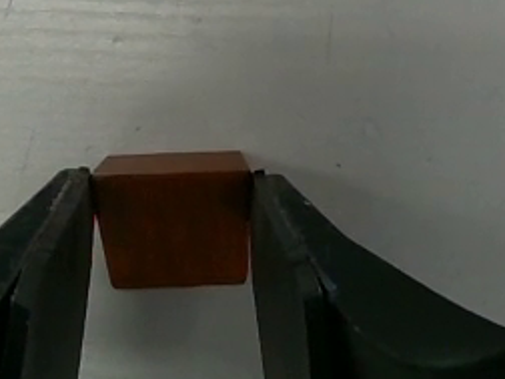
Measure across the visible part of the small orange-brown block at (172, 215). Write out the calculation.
Real size ≈ 2.7 cm
Opposite edges: (170, 153), (175, 285)
Apparent size = √((175 − 170)² + (285 − 153)²) = 132 px
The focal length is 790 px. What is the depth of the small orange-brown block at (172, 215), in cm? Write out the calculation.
Distance from the camera = focal length × real size / apparent size = 790 × 2.7 / 132 = 16.2 cm
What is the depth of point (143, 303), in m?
0.171
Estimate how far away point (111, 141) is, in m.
0.169
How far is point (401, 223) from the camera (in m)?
0.168
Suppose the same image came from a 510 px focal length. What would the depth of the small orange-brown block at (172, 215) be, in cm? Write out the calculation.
Distance from the camera = focal length × real size / apparent size = 510 × 2.7 / 132 = 10.4 cm
